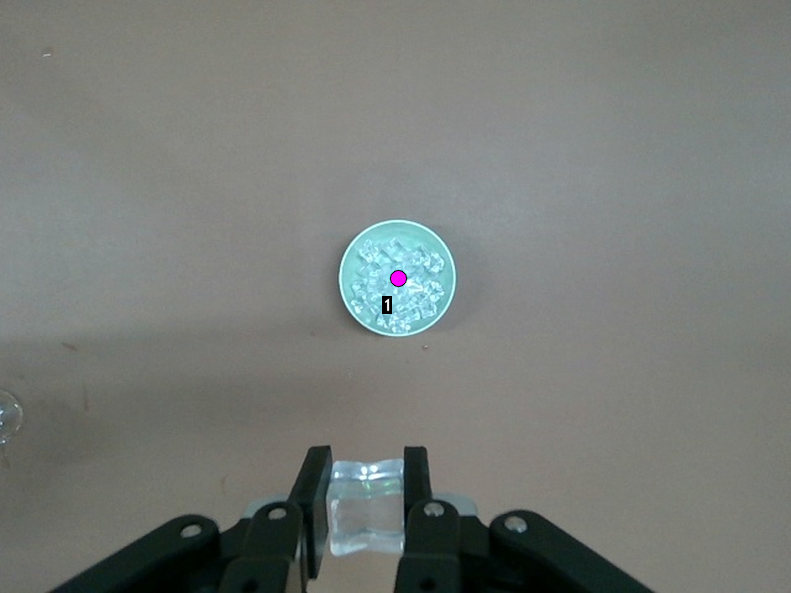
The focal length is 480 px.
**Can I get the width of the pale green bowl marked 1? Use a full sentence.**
Edge to edge, the pale green bowl marked 1 spans 13.7 cm.

